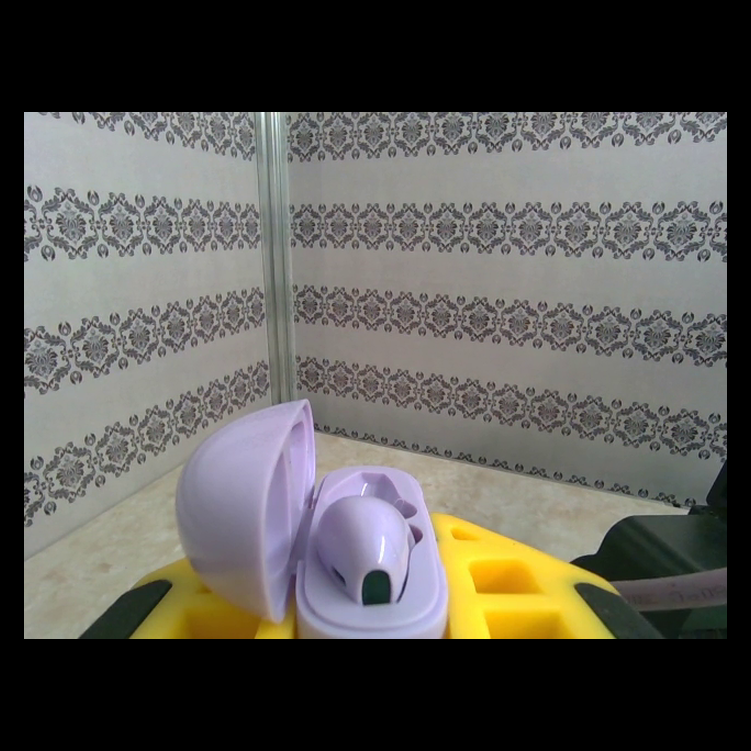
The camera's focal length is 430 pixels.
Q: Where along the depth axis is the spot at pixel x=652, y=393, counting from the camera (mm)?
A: 595 millimetres
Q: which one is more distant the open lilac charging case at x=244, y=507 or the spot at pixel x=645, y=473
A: The spot at pixel x=645, y=473
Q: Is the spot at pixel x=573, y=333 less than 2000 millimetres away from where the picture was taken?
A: Yes
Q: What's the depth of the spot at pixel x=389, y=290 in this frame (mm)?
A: 707 millimetres
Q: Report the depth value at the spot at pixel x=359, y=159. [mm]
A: 661 millimetres
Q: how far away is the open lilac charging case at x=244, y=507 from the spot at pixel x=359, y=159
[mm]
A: 703 millimetres
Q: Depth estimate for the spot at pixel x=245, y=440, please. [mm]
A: 63 millimetres
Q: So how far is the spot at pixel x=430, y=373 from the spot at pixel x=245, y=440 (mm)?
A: 670 millimetres
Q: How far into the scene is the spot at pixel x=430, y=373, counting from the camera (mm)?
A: 722 millimetres
